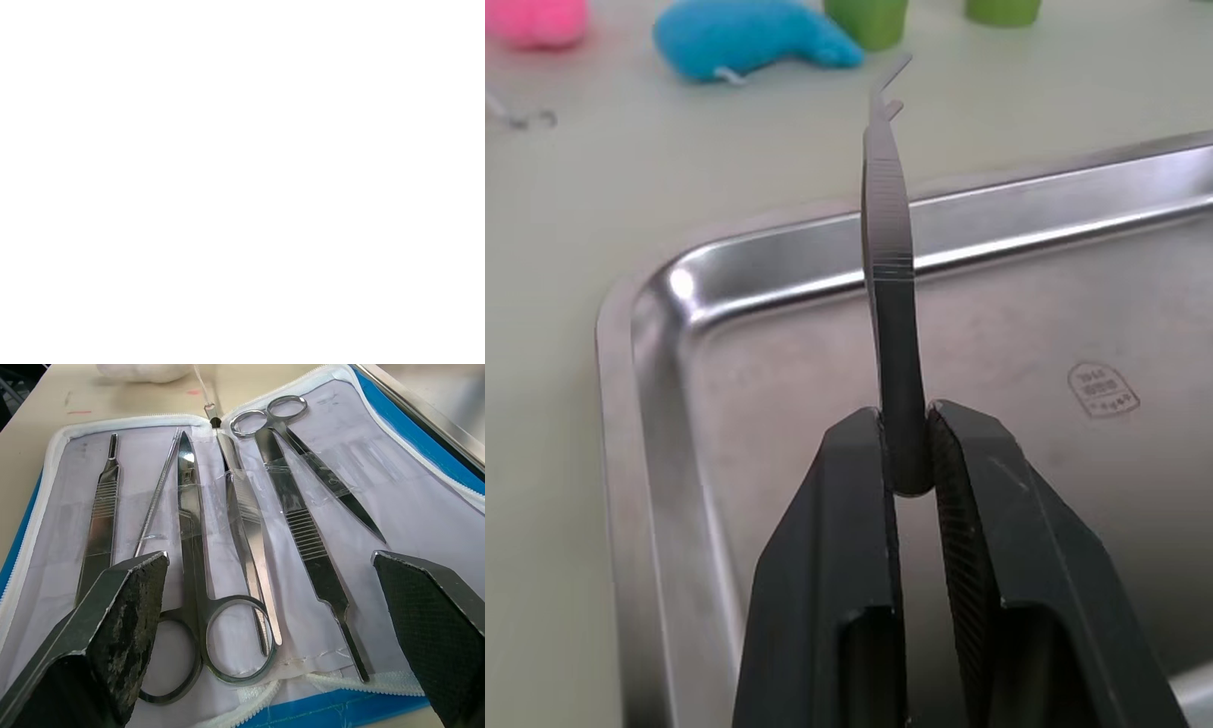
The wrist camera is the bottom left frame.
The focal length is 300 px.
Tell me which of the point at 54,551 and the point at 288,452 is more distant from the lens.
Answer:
point at 288,452
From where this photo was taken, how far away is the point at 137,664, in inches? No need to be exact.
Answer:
3
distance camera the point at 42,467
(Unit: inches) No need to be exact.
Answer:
6
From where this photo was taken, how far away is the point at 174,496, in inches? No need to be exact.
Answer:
5
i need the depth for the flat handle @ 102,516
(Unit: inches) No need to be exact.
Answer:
4
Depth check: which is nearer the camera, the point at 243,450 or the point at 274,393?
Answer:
point at 243,450
